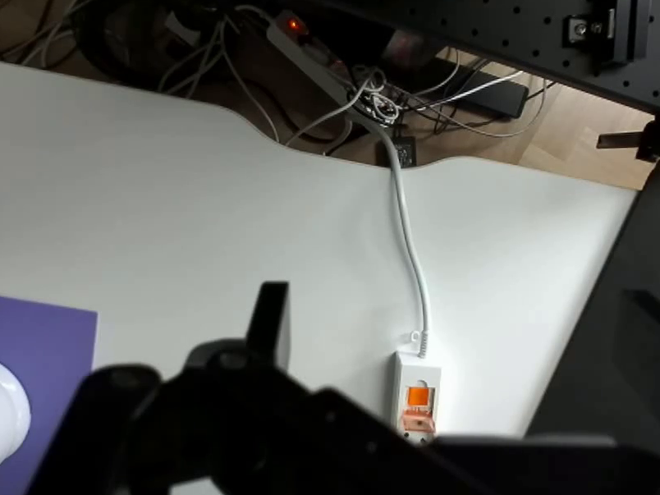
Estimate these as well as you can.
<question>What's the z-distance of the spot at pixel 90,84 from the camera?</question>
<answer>24.7in</answer>
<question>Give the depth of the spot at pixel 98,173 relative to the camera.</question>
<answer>25.3in</answer>
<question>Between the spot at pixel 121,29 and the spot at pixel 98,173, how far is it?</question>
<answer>36.0in</answer>
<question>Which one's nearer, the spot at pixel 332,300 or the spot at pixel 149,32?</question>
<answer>The spot at pixel 332,300</answer>
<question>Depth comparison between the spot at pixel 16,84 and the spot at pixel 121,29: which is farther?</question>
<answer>The spot at pixel 121,29</answer>
